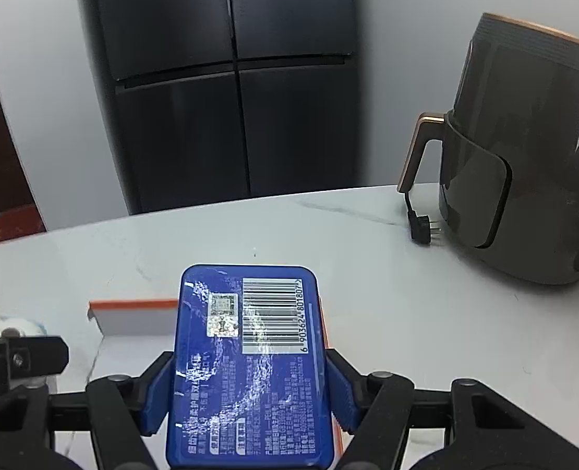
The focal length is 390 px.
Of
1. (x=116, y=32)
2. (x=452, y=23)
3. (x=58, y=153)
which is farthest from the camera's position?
(x=58, y=153)

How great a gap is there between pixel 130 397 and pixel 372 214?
501mm

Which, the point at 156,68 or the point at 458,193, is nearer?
the point at 458,193

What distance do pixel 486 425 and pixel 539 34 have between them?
0.39 meters

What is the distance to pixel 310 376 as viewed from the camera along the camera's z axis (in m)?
0.12

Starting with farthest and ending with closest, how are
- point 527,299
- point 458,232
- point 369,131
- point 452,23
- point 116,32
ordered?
point 369,131 → point 116,32 → point 452,23 → point 458,232 → point 527,299

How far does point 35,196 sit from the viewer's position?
3.947 feet

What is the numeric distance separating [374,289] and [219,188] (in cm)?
106.4

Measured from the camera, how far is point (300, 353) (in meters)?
0.12

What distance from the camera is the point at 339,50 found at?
122.7 centimetres

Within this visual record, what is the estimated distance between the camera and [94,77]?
105.8 cm

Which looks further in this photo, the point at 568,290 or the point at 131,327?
the point at 568,290

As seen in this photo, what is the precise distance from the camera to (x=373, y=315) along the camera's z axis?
396 millimetres

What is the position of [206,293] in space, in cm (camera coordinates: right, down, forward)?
(-3.0, 2.1, 13.7)

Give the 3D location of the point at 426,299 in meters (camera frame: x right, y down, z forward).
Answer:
(0.154, 0.069, 0.414)

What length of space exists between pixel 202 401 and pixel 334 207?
0.48m

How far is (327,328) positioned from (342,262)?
108 mm

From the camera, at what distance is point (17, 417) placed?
0.222ft

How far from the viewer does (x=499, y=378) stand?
1.053ft

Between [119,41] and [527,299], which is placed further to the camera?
[119,41]

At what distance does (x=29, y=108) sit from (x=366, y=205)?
112.8cm

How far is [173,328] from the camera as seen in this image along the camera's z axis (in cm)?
36.8

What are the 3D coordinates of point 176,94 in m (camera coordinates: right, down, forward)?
(-0.356, -0.463, 1.177)
